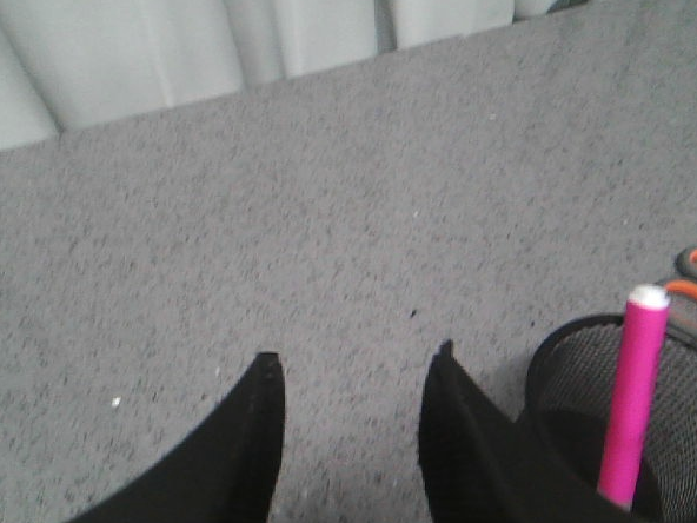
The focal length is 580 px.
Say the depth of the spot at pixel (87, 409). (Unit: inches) Approx. 13.0 inches
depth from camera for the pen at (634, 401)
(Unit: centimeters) Approx. 24.2 centimeters
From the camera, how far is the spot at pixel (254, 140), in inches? Approx. 18.3 inches
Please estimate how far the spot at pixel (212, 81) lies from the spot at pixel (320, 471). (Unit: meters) Approx. 0.334 meters
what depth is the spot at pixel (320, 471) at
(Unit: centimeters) Approx. 30.9 centimeters
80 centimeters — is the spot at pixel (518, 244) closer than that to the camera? Yes
